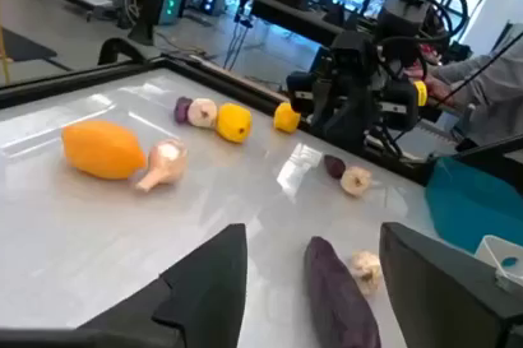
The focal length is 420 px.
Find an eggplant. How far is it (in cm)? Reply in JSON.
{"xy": [345, 324], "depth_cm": 28.4}
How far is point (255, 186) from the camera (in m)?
0.488
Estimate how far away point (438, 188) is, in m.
0.633
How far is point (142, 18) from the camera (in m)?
3.534
